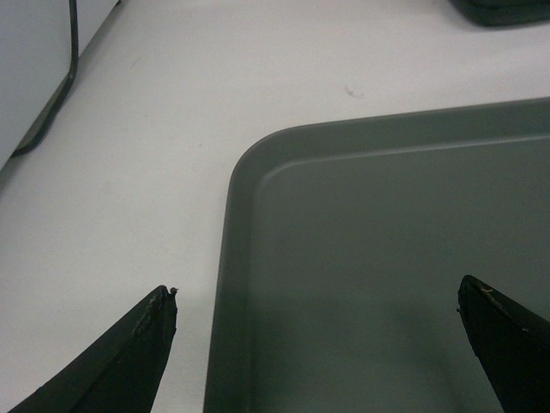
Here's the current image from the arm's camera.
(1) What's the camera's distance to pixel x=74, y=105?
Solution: 265 mm or so.
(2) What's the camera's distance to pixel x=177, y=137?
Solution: 227 mm or so.
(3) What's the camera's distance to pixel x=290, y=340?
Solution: 130 mm or so.
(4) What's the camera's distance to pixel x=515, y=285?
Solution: 129 mm or so.
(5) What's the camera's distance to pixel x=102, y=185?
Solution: 207 mm or so.
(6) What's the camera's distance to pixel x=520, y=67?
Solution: 219 mm or so.
